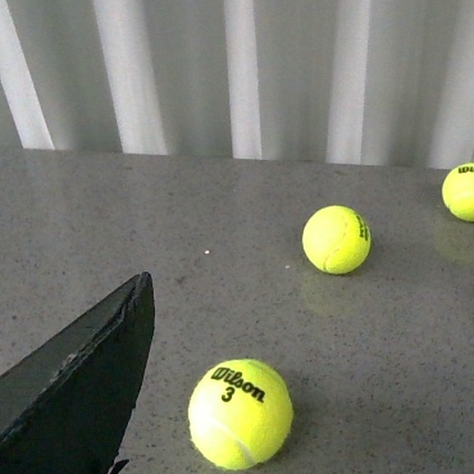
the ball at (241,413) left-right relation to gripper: left
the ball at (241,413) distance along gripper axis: 124 mm
